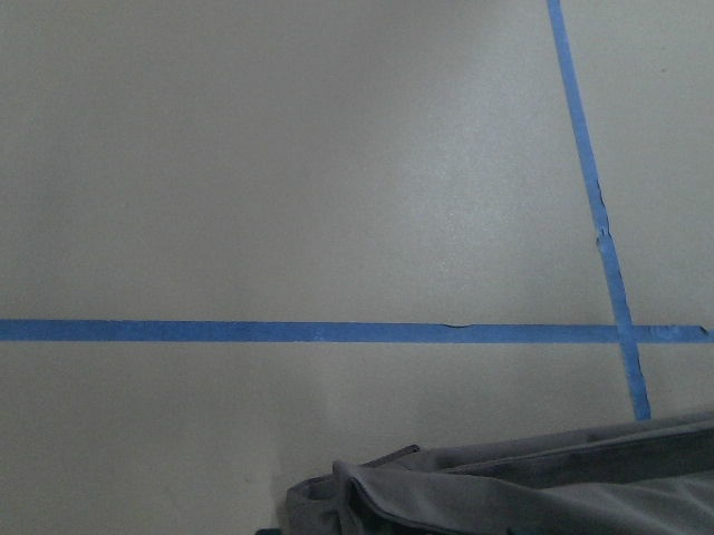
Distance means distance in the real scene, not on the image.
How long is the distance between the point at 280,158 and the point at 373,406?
142mm

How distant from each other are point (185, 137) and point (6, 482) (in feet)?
0.603

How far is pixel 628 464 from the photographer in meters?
0.254

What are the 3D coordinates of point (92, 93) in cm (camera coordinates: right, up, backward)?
(-14.7, 9.8, -28.6)

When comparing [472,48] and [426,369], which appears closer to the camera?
[426,369]

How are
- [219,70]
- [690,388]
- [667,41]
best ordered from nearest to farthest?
[690,388] < [219,70] < [667,41]

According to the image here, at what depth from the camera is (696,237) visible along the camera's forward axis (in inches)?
12.25

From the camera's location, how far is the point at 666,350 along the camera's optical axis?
282 mm

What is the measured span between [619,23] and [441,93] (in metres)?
0.156

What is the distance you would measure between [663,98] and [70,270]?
37.5 centimetres

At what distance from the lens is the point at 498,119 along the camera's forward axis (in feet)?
1.048

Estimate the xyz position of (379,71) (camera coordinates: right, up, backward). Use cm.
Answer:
(1.4, 12.2, -31.9)

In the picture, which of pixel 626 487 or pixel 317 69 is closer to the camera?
pixel 626 487

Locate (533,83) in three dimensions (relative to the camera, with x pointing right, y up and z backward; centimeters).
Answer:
(11.4, 12.1, -33.5)

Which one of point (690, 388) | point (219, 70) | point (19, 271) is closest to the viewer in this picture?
point (19, 271)

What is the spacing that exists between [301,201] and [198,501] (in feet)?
0.505

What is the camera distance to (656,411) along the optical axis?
268mm

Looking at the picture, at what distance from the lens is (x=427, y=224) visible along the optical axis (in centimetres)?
28.7

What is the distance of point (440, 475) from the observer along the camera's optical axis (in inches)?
9.17

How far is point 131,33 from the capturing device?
0.303 meters

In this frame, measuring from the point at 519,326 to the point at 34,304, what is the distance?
24.0cm

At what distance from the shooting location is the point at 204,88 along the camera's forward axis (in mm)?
297
